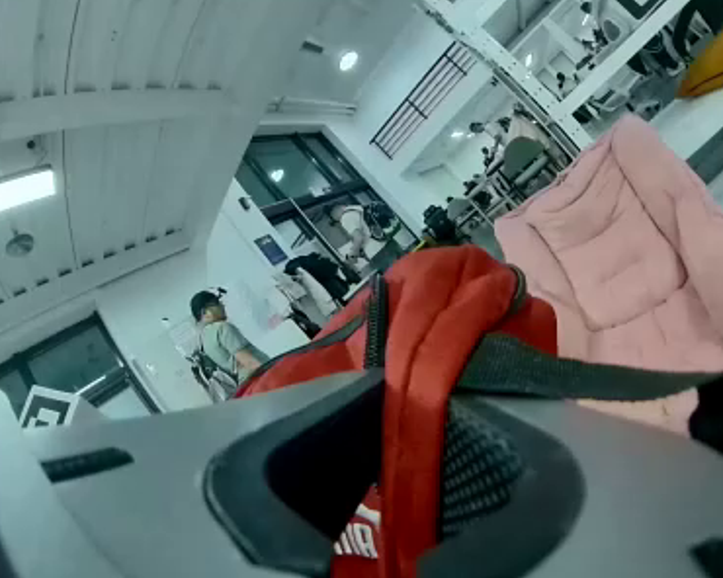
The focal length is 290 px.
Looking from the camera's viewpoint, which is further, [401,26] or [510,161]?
[401,26]

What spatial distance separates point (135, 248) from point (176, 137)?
1.468m

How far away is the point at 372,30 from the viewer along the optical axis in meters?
4.666

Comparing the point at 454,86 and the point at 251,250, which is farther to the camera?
the point at 454,86

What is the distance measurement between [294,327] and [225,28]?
8.877ft

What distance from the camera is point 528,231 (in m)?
0.923

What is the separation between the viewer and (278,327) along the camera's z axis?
3115 millimetres

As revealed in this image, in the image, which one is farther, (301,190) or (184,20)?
(301,190)

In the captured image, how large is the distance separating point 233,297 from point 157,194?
140.4 centimetres

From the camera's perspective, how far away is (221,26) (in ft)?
4.506

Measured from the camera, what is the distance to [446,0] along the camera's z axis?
0.664 meters

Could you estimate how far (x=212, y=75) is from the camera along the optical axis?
5.608 ft

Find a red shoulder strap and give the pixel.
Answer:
(423, 364)

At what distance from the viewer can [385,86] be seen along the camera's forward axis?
223.51 inches

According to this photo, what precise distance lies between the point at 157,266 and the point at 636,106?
17.782 ft

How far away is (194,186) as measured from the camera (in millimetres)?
2702

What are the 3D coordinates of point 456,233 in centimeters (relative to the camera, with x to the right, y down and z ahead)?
(166.8, -95.6, 493.6)

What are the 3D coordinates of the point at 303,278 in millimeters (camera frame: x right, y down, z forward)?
(-720, -125, 3688)
